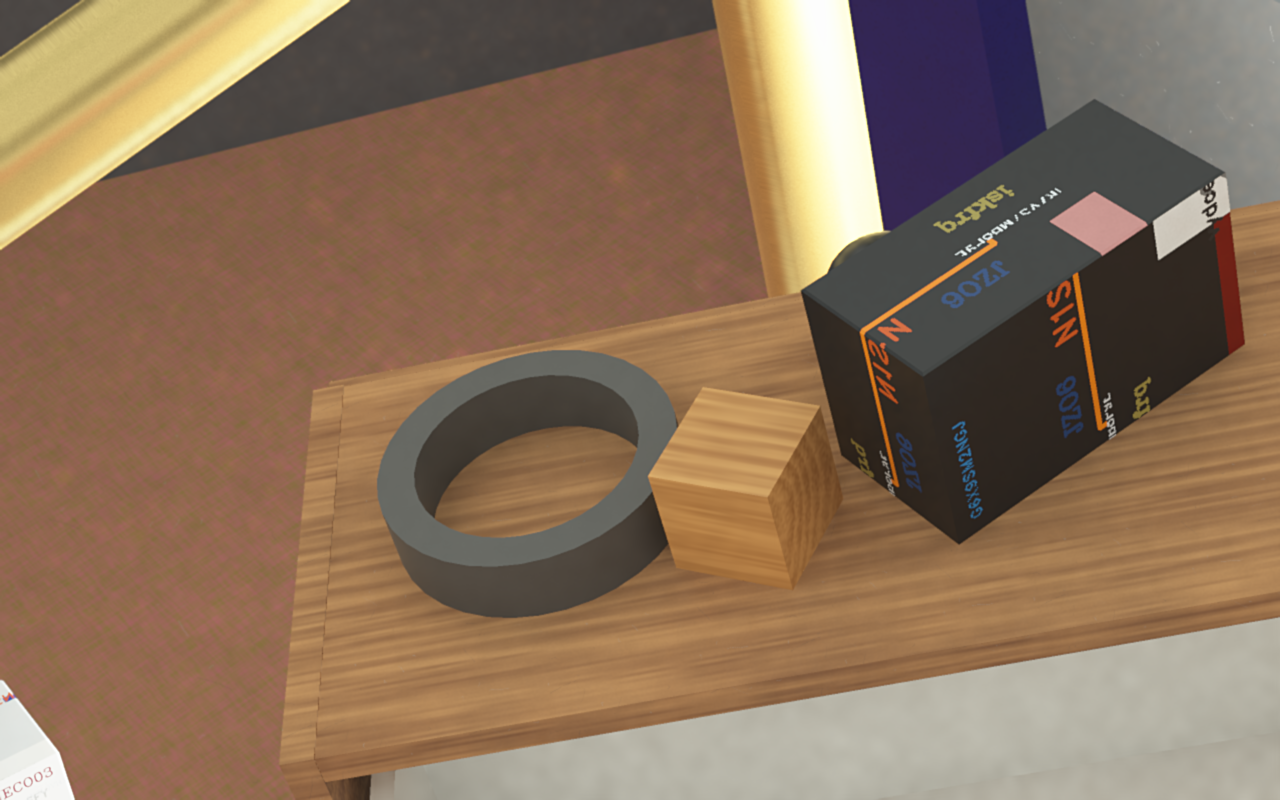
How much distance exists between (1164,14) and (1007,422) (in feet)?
2.578

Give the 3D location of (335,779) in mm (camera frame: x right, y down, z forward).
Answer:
(-96, 119, 894)

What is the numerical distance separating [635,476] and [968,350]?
0.407ft

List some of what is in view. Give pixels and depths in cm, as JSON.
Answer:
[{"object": "cube", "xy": [747, 487], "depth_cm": 87.2}]

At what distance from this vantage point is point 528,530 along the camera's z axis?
37.08 inches

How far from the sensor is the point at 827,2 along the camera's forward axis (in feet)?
4.130

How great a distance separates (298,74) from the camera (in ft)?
11.667

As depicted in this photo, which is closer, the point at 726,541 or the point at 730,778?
the point at 726,541

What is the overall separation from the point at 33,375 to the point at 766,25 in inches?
88.48

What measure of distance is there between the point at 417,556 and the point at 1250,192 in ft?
2.798

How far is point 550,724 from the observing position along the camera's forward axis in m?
0.879

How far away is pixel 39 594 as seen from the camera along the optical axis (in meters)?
3.073

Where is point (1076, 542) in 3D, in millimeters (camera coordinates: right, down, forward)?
(135, 44, 882)

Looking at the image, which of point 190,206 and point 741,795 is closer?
point 741,795

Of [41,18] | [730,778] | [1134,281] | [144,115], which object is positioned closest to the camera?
[1134,281]

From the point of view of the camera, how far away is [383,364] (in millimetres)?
3230

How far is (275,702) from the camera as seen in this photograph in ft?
9.421

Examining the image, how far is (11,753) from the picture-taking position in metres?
1.245
